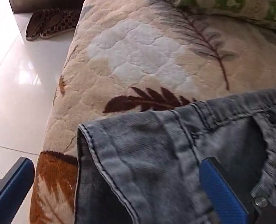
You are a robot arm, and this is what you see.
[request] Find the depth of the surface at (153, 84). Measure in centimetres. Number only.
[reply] 17.3
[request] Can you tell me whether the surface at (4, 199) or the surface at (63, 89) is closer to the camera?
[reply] surface at (4, 199)
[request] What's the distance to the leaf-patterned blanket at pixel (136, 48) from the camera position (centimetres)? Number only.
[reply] 19.2
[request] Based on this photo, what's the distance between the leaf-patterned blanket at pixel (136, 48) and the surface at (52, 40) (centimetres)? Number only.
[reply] 72.7
